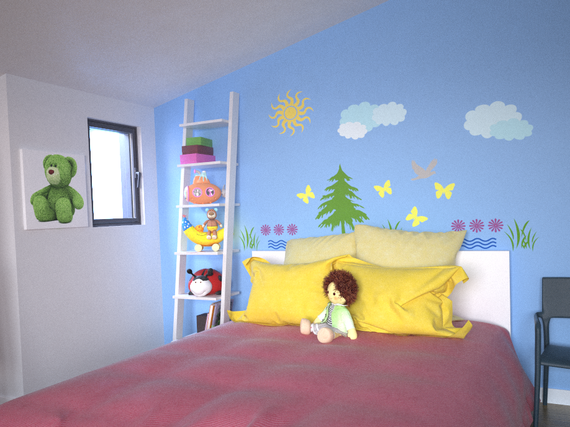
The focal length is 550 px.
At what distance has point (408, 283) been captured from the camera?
254 centimetres

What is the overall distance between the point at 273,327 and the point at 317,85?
5.07 feet

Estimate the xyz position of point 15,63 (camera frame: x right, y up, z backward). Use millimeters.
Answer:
(-1397, 775, -2849)

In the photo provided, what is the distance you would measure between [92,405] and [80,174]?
191 centimetres

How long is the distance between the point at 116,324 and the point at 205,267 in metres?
0.71

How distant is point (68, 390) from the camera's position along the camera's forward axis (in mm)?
1865

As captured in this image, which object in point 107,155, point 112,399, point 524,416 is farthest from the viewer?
point 107,155

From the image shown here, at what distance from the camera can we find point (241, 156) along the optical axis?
3692 millimetres

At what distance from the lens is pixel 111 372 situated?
82.0 inches

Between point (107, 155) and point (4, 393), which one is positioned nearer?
point (4, 393)

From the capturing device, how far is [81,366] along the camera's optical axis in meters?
3.30

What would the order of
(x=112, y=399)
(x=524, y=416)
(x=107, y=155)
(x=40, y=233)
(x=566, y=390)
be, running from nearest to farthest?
1. (x=112, y=399)
2. (x=524, y=416)
3. (x=566, y=390)
4. (x=40, y=233)
5. (x=107, y=155)

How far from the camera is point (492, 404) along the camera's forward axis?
1.91 meters

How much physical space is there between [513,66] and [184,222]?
83.1 inches

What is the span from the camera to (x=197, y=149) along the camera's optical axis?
3.60 m

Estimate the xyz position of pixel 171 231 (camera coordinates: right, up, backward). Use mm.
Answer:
(-826, -133, -3964)

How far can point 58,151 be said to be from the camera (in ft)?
10.6

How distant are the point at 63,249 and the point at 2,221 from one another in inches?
14.9

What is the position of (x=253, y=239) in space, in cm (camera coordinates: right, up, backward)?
(-21, -17, -367)

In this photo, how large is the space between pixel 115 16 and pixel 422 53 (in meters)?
1.66

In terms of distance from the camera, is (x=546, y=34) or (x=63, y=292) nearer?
(x=546, y=34)

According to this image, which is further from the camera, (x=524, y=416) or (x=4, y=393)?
(x=4, y=393)

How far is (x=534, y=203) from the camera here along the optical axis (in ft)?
9.56
